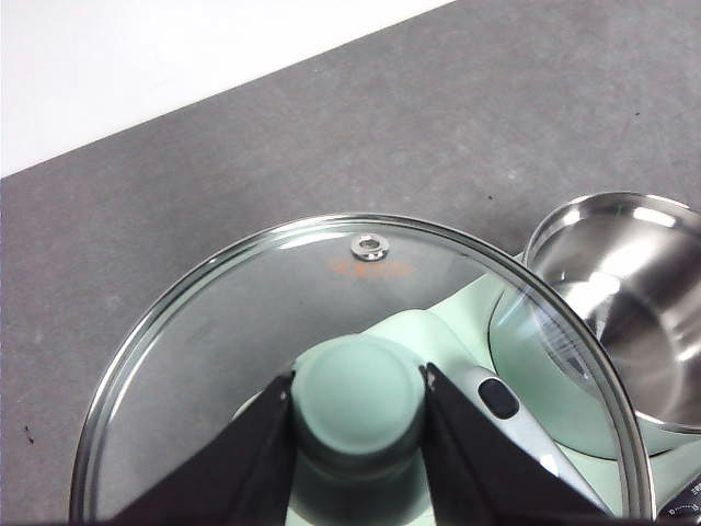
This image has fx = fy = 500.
distance from camera to the lid at pixel <220, 330>: 15.7 cm
the spot at pixel <162, 333>–the lid at pixel <220, 330> distance: 1.7 cm
distance camera to the spot at pixel <451, 116>: 57.2 cm
closer one (the spot at pixel <590, 50>, the spot at pixel <19, 113>): the spot at pixel <19, 113>
distance the spot at pixel <244, 445> to the spot at pixel <489, 446>: 4.1 cm
nearer of the spot at pixel <489, 446> and the spot at pixel <162, 333>: the spot at pixel <489, 446>
depth to the spot at pixel <385, 400>: 10.2 cm
